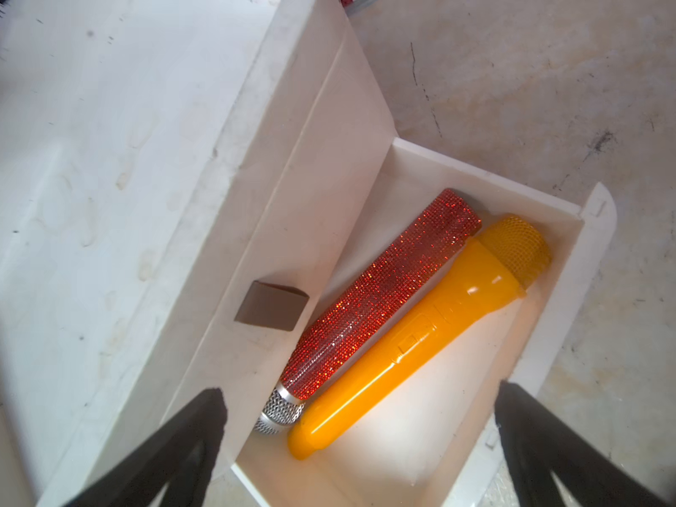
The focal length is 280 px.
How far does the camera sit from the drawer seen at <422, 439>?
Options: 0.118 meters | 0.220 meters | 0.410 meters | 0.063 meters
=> 0.220 meters
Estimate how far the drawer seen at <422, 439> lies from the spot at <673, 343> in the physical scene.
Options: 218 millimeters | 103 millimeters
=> 218 millimeters
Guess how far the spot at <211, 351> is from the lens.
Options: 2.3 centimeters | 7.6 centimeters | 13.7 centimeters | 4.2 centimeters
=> 13.7 centimeters
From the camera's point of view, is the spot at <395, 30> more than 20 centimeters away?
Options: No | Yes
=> Yes
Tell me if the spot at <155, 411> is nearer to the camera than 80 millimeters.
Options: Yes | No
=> No
